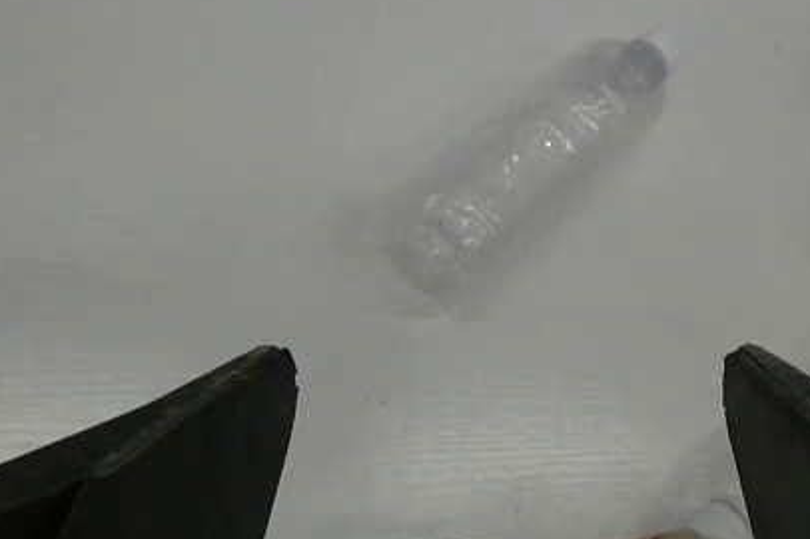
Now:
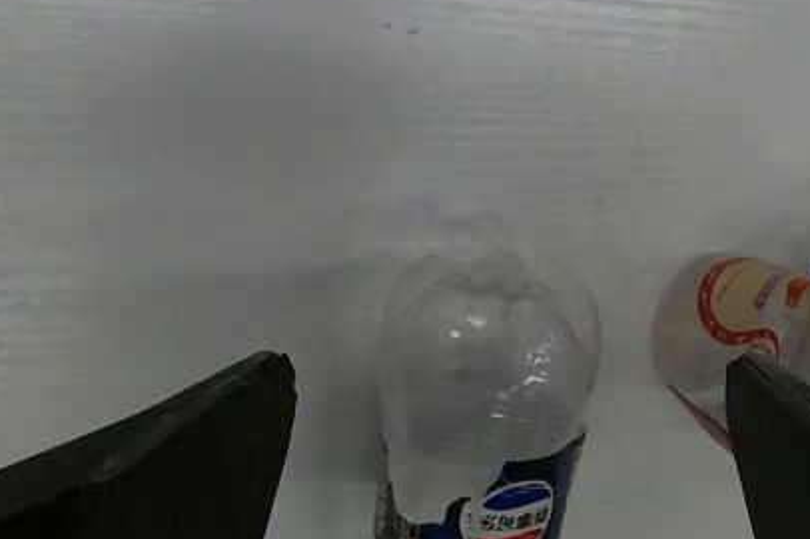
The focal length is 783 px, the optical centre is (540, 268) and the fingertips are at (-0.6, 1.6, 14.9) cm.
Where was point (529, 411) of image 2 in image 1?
out of view
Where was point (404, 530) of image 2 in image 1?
out of view
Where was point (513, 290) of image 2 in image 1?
out of view
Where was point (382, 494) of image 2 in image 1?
out of view
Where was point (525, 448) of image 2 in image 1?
out of view
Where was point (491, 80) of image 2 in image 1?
[437, 430]
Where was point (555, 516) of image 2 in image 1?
out of view
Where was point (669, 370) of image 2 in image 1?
out of view
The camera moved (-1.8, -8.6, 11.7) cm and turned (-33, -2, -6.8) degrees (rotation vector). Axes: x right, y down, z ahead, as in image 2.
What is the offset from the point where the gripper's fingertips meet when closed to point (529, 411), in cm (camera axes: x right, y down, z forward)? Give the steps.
Same point in image 1: out of view, so can't triangulate
Depth by eye ≈ 20.7 cm
Right of the camera = (x − centre x) × depth / focal length = (529 − 540) × 20.7 / 783 = -0.3 cm
Down from the camera = (y − centre y) × depth / focal length = (411 − 268) × 20.7 / 783 = 3.8 cm
Offset = (right, down, depth) − fingertips = (-0.3, 3.8, 20.7) − (-0.6, 1.6, 14.9) = (0.3, 2.2, 5.8) cm
Would closing now pinch that exact spot? no
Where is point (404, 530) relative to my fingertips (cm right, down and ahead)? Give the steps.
Same point in image 1: out of view, so can't triangulate
Depth by eye ≈ 21.6 cm
Right of the camera = (x − centre x) × depth / focal length = (404 − 540) × 21.6 / 783 = -3.8 cm
Down from the camera = (y − centre y) × depth / focal length = (530 − 268) × 21.6 / 783 = 7.2 cm
Offset = (right, down, depth) − fingertips = (-3.8, 7.2, 21.6) − (-0.6, 1.6, 14.9) = (-3.2, 5.6, 6.7) cm
Would closing now pinch that exact spot? no
